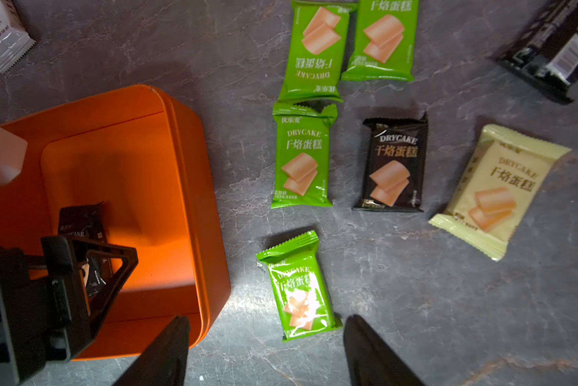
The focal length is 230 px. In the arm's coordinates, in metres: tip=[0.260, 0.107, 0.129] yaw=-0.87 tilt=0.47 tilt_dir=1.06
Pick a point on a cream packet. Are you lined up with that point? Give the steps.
Cream packet: pixel (500, 189)
Going straight down, the gripper lands at: (286, 258)
Gap right in the image: about 0.157 m
Gap up in the image: about 0.056 m
Image right, in the arm's axes = (cos(yaw), sin(yaw)) = (cos(-0.87), sin(-0.87)) = (0.645, -0.764)
Image up, in the arm's axes = (-sin(yaw), cos(yaw)) = (0.764, 0.645)
Move = gap right * image right + gap up * image up = 0.157 * (0.645, -0.764) + 0.056 * (0.764, 0.645) = (0.144, -0.084) m
Target = tip + move = (0.260, 0.107) + (0.144, -0.084) = (0.404, 0.023) m
Distance to move = sqrt(0.144^2 + (-0.084)^2) = 0.167 m
Lined up (within 0.02 m)? 0.167 >= 0.02, so no
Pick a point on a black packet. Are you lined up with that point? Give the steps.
Black packet: pixel (393, 163)
Going straight down, the gripper lands at: (286, 258)
Gap right in the image: about 0.082 m
Gap up in the image: about 0.074 m
Image right, in the arm's axes = (cos(yaw), sin(yaw)) = (cos(-0.87), sin(-0.87)) = (0.645, -0.764)
Image up, in the arm's axes = (-sin(yaw), cos(yaw)) = (0.764, 0.645)
Move = gap right * image right + gap up * image up = 0.082 * (0.645, -0.764) + 0.074 * (0.764, 0.645) = (0.109, -0.015) m
Target = tip + move = (0.260, 0.107) + (0.109, -0.015) = (0.369, 0.092) m
Distance to move = sqrt(0.109^2 + (-0.015)^2) = 0.110 m
Lined up (within 0.02 m)? 0.110 >= 0.02, so no
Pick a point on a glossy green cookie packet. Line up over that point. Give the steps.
Glossy green cookie packet: pixel (297, 286)
Going straight down, the gripper lands at: (286, 258)
Gap right in the image: about 0.010 m
Gap up in the image: about -0.022 m
Image right, in the arm's axes = (cos(yaw), sin(yaw)) = (cos(-0.87), sin(-0.87)) = (0.645, -0.764)
Image up, in the arm's axes = (-sin(yaw), cos(yaw)) = (0.764, 0.645)
Move = gap right * image right + gap up * image up = 0.010 * (0.645, -0.764) + (-0.022) * (0.764, 0.645) = (-0.010, -0.022) m
Target = tip + move = (0.260, 0.107) + (-0.010, -0.022) = (0.250, 0.085) m
Distance to move = sqrt((-0.010)^2 + (-0.022)^2) = 0.024 m
Lined up already (within 0.02 m)? 0.024 >= 0.02, so no
